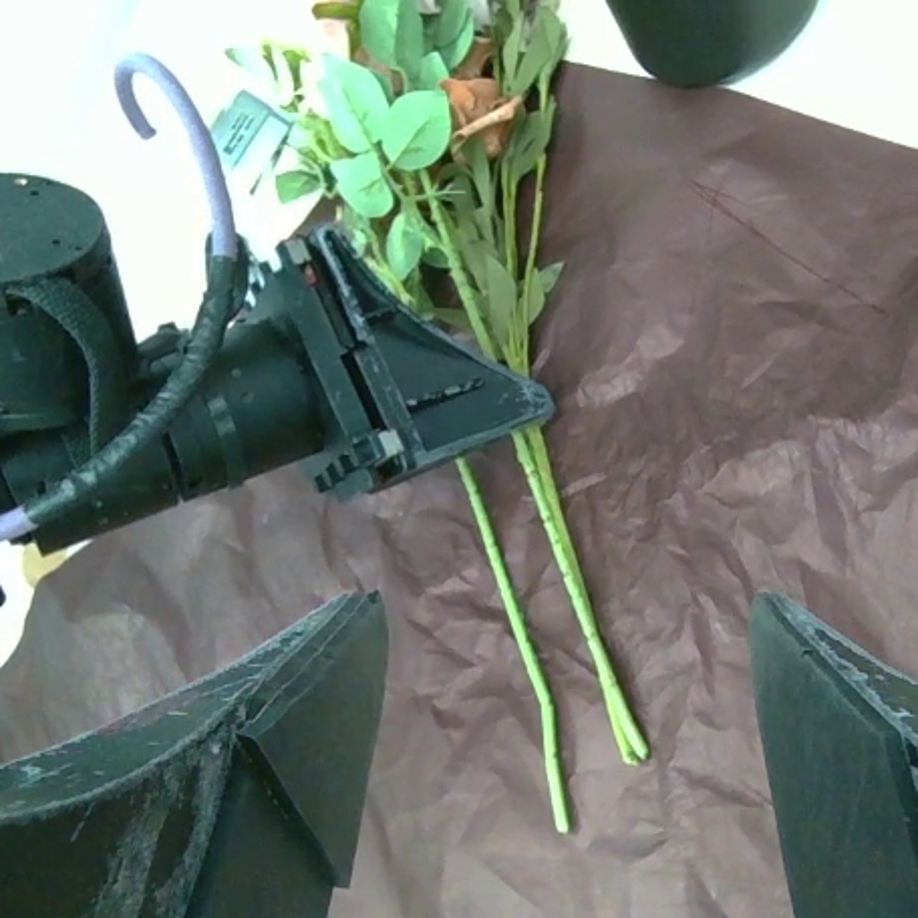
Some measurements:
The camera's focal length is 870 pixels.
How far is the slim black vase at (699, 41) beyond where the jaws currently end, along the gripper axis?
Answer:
Approximately 33 centimetres.
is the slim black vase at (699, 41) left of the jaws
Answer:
No.
